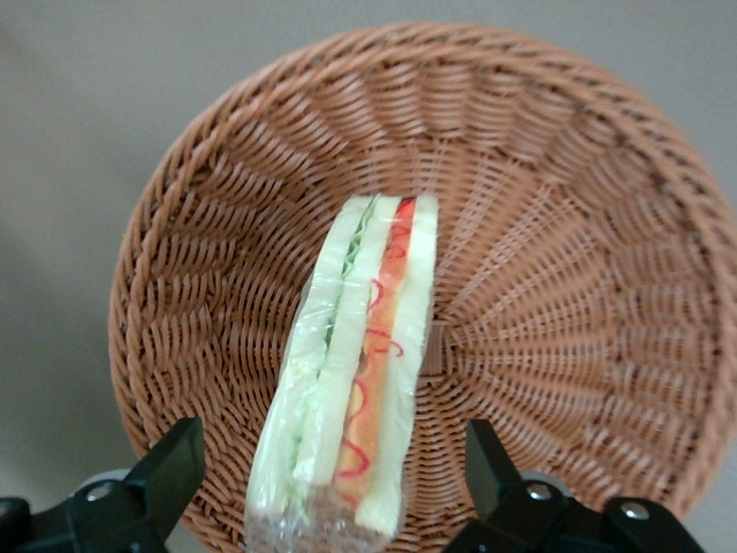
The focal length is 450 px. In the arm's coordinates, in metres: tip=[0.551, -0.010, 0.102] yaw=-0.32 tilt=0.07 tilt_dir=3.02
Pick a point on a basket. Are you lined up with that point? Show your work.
Basket: pixel (582, 334)
Where the gripper would land: (338, 425)
Offset right in the picture: about 0.120 m
Offset up in the picture: about 0.009 m
Picture right, in the arm's axes = (cos(yaw), sin(yaw)) = (cos(-0.32), sin(-0.32)) = (0.949, -0.315)
Picture up, in the arm's axes = (-sin(yaw), cos(yaw)) = (0.315, 0.949)
Move = offset right * picture right + offset up * picture up = 0.120 * (0.949, -0.315) + 0.009 * (0.315, 0.949) = (0.117, -0.029) m
Goal = tip + move = (0.551, -0.010) + (0.117, -0.029) = (0.668, -0.039) m
Length of the move = sqrt(0.117^2 + (-0.029)^2) = 0.121 m
Lined up (within 0.02 m)? 0.121 >= 0.02, so no
